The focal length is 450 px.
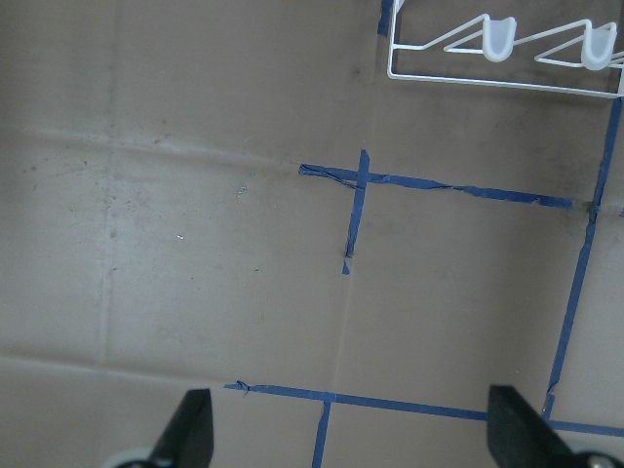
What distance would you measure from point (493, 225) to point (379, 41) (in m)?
0.216

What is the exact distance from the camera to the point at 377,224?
46.4 cm

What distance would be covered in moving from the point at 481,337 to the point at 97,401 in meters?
0.424

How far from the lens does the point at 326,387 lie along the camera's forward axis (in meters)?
0.495

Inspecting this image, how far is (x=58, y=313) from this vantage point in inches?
18.97

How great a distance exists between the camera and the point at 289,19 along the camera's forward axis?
43.2cm

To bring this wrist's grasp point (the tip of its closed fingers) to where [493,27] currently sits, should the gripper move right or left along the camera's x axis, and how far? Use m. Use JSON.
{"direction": "right", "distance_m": 0.100}

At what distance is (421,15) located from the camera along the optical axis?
0.430 m

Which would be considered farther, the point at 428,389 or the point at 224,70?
the point at 428,389

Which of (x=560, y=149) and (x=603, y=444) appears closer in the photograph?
(x=560, y=149)

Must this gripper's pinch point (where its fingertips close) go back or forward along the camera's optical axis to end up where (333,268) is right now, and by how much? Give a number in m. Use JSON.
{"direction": "forward", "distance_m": 0.312}

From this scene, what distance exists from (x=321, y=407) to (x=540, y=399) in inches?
9.47

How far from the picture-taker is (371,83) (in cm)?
44.2

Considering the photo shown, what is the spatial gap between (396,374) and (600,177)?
0.955ft

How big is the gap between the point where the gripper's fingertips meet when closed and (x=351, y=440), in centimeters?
38.6

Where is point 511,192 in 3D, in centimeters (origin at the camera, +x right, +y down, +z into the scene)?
(19.9, -4.2, 45.9)

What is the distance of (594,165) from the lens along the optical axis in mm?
454

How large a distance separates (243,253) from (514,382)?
0.325 metres

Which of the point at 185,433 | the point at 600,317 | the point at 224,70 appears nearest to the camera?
the point at 185,433

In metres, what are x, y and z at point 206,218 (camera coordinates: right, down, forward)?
(-0.110, -0.016, 0.464)

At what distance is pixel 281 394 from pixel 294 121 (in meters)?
0.291

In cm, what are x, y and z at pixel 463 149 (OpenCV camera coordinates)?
(14.9, -8.4, 45.2)

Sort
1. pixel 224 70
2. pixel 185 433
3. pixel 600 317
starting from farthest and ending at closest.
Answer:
pixel 600 317, pixel 224 70, pixel 185 433

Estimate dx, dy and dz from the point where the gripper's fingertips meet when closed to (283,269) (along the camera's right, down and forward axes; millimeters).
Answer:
(-44, -21, 313)

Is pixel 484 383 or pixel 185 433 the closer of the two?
pixel 185 433

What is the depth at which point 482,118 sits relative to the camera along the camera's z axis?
447 mm

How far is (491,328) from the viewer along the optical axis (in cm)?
48.2
